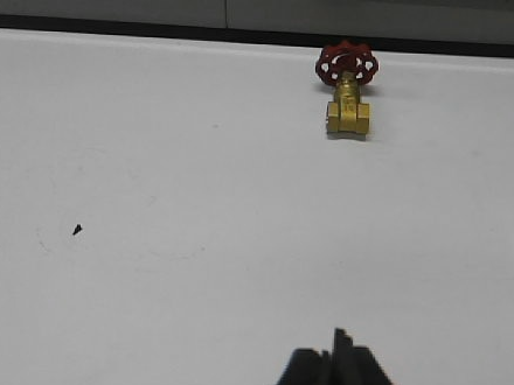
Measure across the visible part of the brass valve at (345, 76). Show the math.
Actual span ≈ 7.5 cm
Edge pixels: (344, 130), (347, 40)
Span in pixels = √((347 - 344)² + (130 - 40)²) = 90 px
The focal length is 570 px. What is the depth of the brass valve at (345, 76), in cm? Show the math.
Depth = focal length · actual span / span in pixels = 570 · 7.5 / 90 = 47.5 cm
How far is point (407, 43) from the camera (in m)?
0.548
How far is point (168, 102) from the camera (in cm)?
47.7
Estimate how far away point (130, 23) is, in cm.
53.6
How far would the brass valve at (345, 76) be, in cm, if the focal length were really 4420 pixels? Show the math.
Depth = focal length · actual span / span in pixels = 4420 · 7.5 / 90 = 368.3 cm
